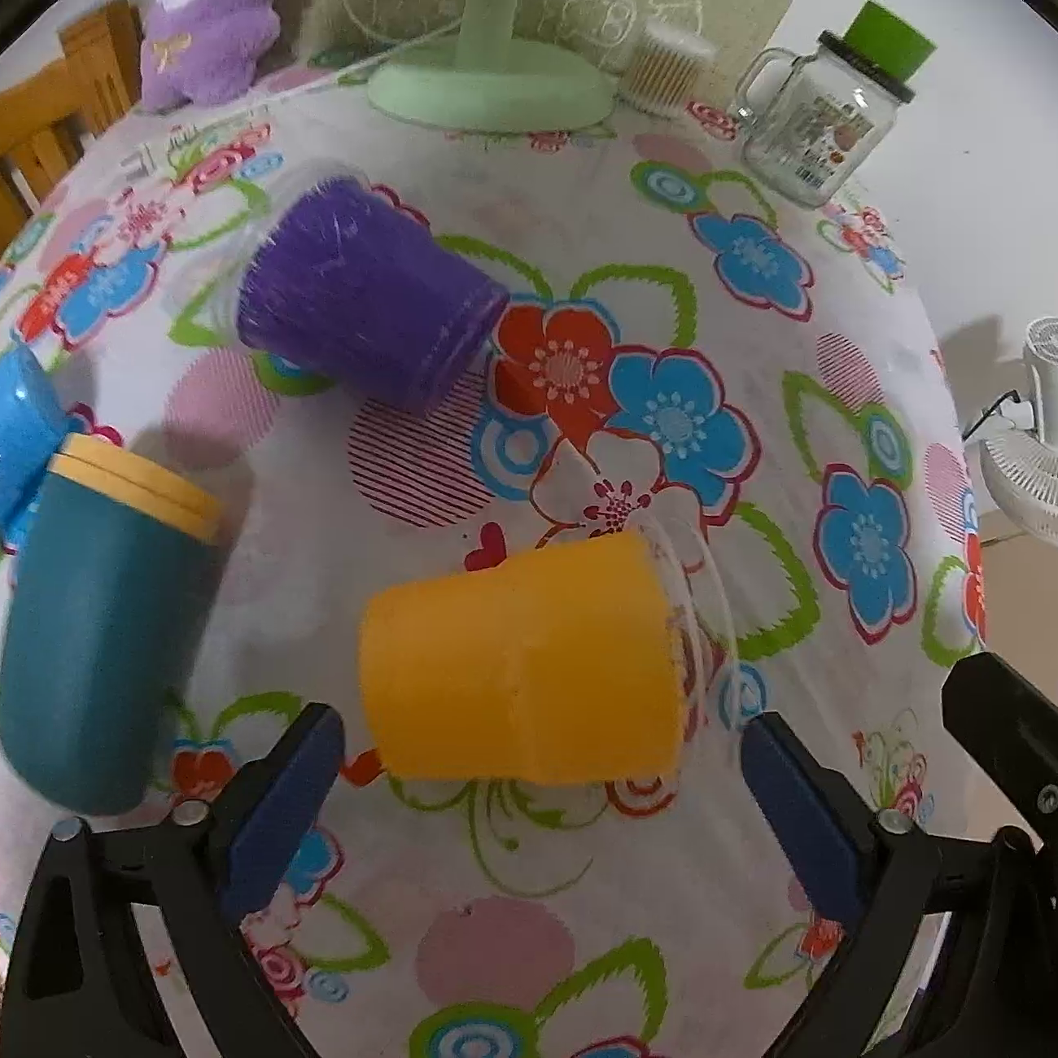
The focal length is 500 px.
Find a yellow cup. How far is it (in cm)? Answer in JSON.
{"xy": [526, 666], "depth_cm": 10.5}
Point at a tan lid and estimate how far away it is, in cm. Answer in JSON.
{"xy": [136, 484], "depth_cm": 10.1}
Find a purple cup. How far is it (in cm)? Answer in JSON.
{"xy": [365, 300], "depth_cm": 12.3}
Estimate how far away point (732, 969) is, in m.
0.15
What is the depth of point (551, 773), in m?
0.11
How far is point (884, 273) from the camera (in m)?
0.27
